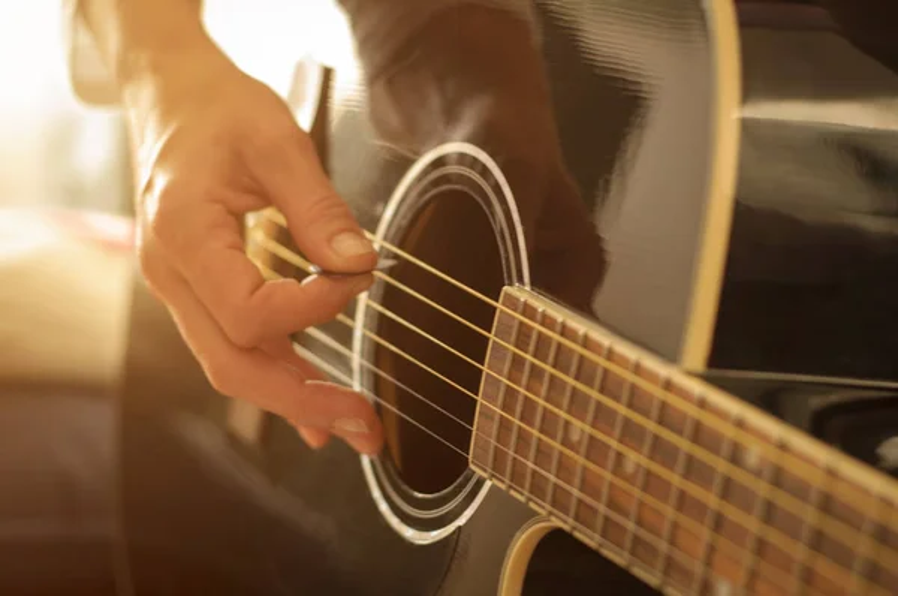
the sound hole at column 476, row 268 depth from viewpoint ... 43.7 centimeters
